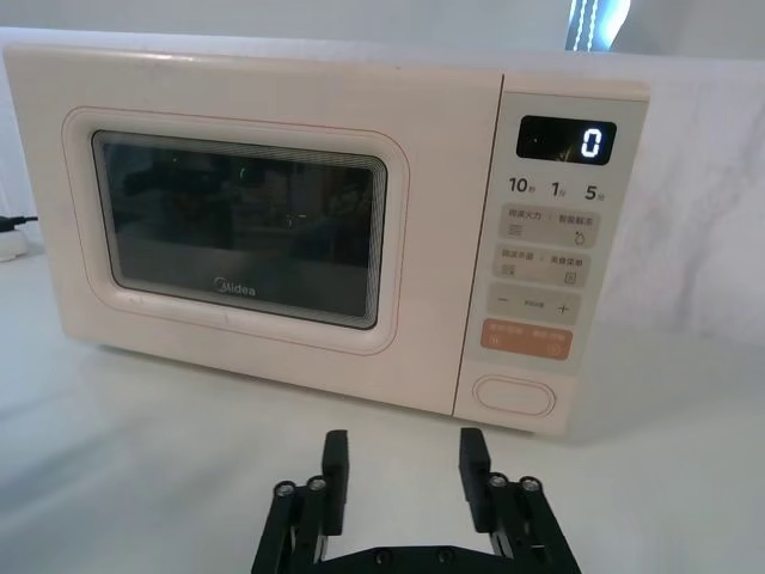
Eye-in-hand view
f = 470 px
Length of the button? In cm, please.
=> 5.8 cm.
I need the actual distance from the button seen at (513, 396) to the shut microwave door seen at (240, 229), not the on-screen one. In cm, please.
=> 23.4 cm.
